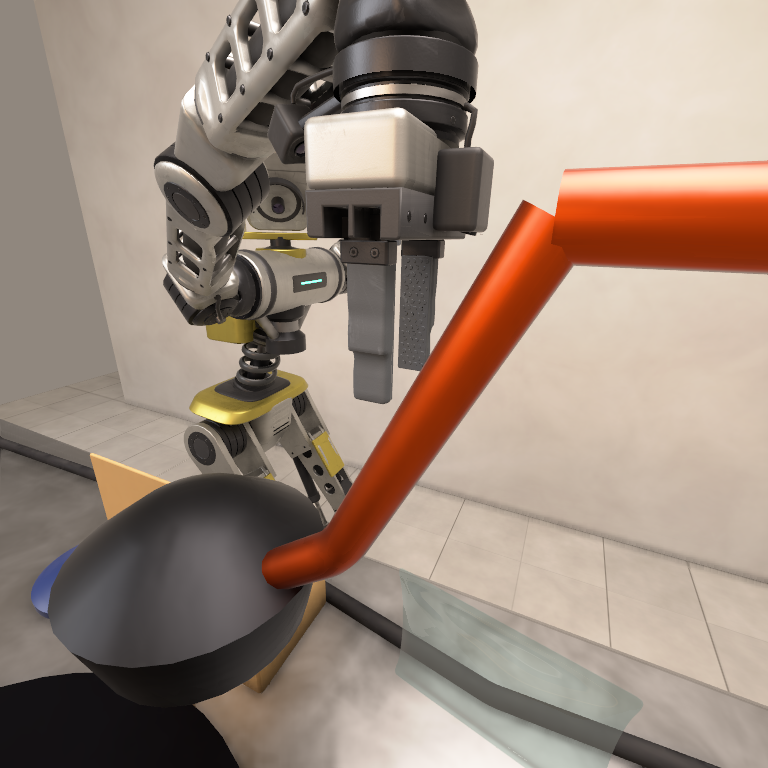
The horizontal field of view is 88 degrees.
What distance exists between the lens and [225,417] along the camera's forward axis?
863 millimetres

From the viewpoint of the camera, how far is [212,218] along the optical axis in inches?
14.97

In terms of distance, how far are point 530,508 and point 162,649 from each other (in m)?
1.896

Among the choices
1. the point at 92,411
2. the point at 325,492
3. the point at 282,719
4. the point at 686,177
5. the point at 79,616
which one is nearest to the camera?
the point at 686,177

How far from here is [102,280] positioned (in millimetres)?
2613

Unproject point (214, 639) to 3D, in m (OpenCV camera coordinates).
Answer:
(-0.064, 0.096, 0.150)

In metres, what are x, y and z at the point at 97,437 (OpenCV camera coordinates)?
(-1.764, 0.329, 2.453)

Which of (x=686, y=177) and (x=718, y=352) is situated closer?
(x=686, y=177)

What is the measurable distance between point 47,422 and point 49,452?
8.421 feet

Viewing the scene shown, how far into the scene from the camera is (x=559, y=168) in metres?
1.373

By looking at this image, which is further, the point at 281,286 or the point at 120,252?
the point at 120,252

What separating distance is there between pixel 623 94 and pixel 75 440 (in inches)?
123.04

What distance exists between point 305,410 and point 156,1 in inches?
82.96

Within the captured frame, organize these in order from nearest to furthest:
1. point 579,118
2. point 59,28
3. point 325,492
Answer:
point 325,492, point 579,118, point 59,28

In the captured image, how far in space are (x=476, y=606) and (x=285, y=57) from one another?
0.474 m

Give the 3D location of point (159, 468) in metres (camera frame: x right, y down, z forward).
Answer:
(-1.210, 0.456, 2.148)

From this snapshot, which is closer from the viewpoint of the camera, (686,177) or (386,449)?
(686,177)

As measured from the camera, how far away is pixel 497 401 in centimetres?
172.8

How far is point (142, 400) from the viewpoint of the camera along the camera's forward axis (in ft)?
9.334

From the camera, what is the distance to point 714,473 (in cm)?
146.3

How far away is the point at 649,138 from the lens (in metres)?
1.249

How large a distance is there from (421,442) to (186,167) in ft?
1.189

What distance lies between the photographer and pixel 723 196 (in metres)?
0.071
